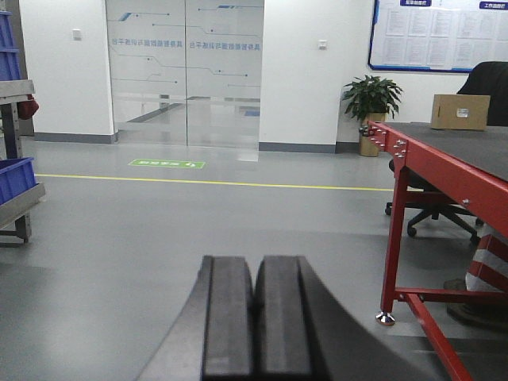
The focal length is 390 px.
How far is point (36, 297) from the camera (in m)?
1.727
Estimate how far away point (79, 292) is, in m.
1.772
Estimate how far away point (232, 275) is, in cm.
9.9
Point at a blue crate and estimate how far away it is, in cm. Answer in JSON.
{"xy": [17, 171], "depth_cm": 190.1}
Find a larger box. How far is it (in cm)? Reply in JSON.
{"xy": [456, 111], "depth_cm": 171.3}
